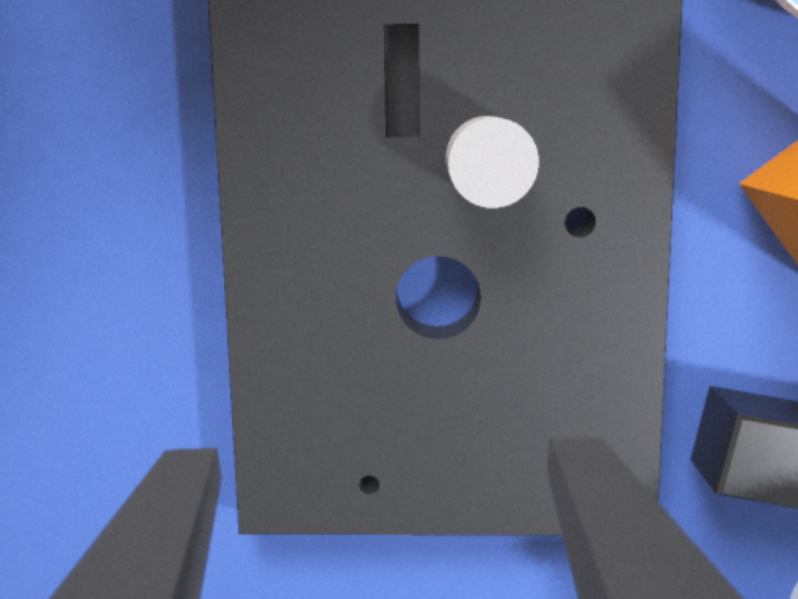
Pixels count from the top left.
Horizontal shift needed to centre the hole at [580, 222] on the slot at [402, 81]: 2.7 inches
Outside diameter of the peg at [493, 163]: 1.0 inches
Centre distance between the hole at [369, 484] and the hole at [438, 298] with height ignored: 2.7 inches
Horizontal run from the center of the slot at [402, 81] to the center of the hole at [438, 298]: 2.7 inches
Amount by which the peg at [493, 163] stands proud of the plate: 1.0 inches
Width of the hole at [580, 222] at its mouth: 0.4 inches
